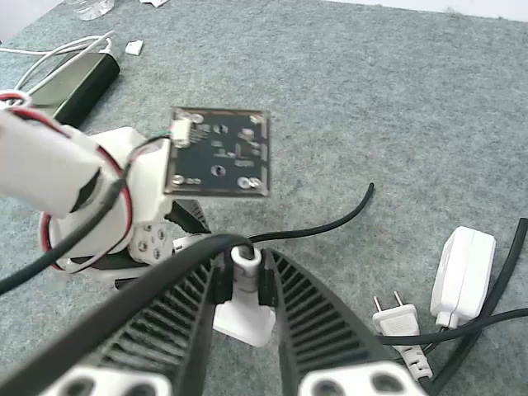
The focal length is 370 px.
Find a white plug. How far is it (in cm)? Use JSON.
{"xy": [464, 268], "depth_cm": 20.0}
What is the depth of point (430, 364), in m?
0.20
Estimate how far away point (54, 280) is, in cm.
27.5
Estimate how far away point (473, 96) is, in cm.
31.2
